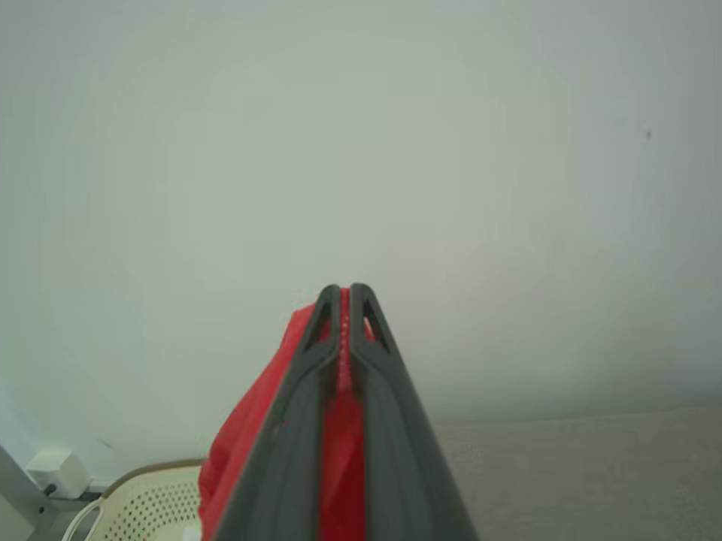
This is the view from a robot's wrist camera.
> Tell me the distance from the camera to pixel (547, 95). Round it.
37 centimetres
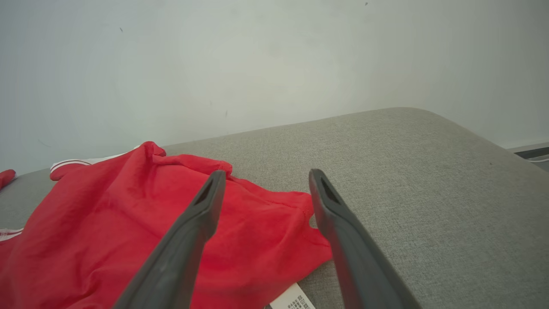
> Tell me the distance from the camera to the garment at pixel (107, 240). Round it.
22 centimetres
